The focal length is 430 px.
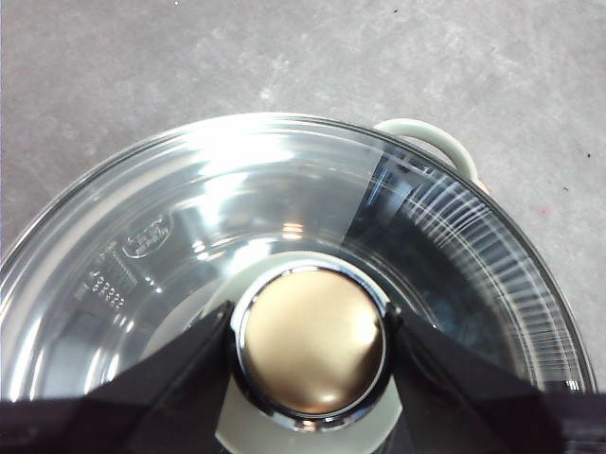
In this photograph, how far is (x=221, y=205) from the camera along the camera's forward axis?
0.231 m

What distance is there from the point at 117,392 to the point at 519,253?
0.180 m

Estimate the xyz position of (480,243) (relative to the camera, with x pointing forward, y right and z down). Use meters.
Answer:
(0.212, 0.084, 0.008)

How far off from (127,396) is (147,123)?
33.3 centimetres

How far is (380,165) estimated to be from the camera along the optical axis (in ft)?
0.733

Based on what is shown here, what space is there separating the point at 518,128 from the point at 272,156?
0.979ft

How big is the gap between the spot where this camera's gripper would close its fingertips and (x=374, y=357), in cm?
2.8

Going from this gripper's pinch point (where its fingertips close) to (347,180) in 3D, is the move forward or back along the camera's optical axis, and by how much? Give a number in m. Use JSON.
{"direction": "forward", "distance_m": 0.098}

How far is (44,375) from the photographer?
0.577ft

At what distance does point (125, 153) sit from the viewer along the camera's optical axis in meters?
0.199

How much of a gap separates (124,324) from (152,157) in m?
0.090

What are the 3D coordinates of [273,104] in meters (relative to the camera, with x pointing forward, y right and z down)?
(0.395, -0.034, -0.113)

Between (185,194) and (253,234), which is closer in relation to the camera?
(185,194)

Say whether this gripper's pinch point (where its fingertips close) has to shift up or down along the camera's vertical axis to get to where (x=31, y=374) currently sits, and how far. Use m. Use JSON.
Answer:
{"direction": "down", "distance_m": 0.031}

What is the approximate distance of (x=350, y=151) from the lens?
223 mm

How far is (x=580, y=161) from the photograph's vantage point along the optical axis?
0.407m

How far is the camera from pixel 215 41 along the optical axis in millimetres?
420

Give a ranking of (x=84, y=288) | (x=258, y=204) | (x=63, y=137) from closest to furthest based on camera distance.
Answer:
(x=84, y=288)
(x=258, y=204)
(x=63, y=137)

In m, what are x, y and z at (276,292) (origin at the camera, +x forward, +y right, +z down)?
(0.116, -0.009, 0.018)

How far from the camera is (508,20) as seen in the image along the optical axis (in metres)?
0.481

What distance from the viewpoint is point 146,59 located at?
40.0 cm

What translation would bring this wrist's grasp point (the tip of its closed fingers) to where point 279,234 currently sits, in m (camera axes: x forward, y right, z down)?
(0.123, -0.018, -0.023)

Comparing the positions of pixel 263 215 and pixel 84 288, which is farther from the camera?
pixel 263 215

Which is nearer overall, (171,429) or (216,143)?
(171,429)

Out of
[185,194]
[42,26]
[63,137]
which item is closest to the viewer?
[185,194]

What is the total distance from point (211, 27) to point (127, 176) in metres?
0.289

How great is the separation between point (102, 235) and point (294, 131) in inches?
4.06
